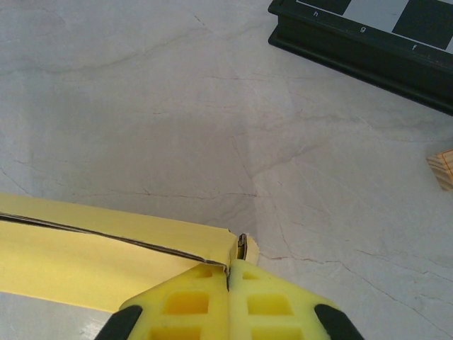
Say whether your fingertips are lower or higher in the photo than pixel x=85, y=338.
higher
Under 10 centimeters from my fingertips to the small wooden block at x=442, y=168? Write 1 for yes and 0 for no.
0
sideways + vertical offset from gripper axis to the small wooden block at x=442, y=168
right 16.8 centimeters and down 2.1 centimeters
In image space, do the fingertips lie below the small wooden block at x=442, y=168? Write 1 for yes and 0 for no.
1
